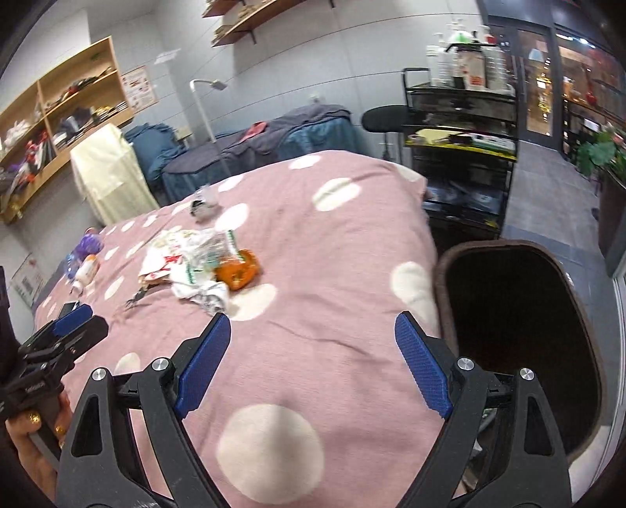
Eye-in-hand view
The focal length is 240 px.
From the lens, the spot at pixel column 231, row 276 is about 0.29 m away.
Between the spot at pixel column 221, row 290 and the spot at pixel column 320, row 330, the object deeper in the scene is the spot at pixel column 221, row 290.
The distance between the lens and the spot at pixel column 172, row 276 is 0.28 m.
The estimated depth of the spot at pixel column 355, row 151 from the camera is 1.18 m.
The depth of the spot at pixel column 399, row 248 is 0.23 m.
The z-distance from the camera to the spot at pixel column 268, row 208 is 0.38 m.
